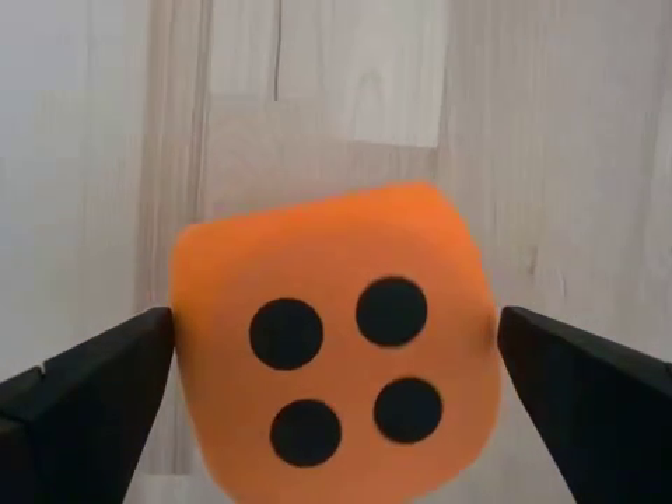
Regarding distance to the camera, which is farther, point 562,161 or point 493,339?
point 562,161

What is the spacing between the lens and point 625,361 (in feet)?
0.26

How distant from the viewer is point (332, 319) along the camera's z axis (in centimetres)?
10.6

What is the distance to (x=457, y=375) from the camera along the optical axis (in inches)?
4.38

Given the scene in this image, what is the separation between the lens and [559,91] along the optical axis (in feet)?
0.64

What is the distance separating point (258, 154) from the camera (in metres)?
0.18

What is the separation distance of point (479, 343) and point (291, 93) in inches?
4.73

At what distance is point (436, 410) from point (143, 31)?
0.553 ft

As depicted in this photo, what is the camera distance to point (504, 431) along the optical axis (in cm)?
20.1

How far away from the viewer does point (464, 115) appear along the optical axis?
0.621 feet

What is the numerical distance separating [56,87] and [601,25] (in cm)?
22.1

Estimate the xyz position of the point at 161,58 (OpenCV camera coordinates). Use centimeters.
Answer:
(-6.8, -7.5, 17.1)

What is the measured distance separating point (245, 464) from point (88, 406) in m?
0.05

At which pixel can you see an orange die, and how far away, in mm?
(331, 349), 106 mm

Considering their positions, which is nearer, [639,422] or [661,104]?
[639,422]

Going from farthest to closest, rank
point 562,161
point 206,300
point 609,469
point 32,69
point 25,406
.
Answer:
1. point 562,161
2. point 32,69
3. point 206,300
4. point 609,469
5. point 25,406

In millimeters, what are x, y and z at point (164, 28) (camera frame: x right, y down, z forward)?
(-67, -87, 171)

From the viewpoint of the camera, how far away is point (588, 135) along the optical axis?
0.20m
